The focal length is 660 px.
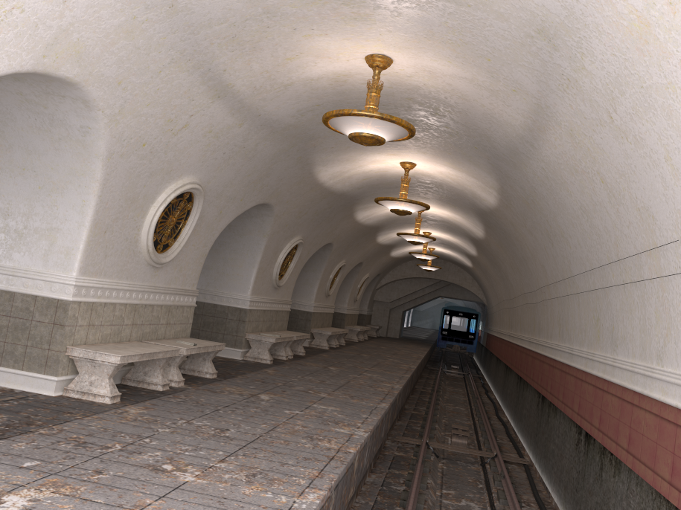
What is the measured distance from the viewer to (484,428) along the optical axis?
1484 cm

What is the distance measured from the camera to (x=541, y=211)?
30.3 feet

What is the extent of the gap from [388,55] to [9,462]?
5.05 meters

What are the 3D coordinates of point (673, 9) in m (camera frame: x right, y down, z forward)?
(1.77, -1.31, 3.45)

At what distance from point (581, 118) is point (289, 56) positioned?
3053mm

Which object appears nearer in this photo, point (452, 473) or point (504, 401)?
point (452, 473)

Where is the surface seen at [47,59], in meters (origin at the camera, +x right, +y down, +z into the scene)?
(-2.25, -1.51, 5.10)

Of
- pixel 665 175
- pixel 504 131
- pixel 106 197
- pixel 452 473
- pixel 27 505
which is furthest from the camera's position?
pixel 452 473

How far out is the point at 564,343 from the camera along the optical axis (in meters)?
9.94

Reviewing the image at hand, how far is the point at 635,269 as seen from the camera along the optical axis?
5.99m

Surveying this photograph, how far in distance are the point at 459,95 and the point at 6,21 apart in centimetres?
466

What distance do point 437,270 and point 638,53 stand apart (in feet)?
87.8

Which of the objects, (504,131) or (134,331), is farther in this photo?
(134,331)

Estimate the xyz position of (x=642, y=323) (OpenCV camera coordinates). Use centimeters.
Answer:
(273, 62, 591)

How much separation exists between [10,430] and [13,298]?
2.11 meters

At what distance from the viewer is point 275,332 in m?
14.4

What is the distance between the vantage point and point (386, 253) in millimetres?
25188

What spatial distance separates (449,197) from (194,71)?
8.45 metres

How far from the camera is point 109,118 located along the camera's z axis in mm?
6234

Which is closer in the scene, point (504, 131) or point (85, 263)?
point (85, 263)

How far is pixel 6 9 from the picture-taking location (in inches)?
177

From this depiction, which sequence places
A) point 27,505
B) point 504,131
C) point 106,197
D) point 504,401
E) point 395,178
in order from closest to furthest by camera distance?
point 27,505 < point 106,197 < point 504,131 < point 395,178 < point 504,401

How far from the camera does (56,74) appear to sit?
17.4 feet
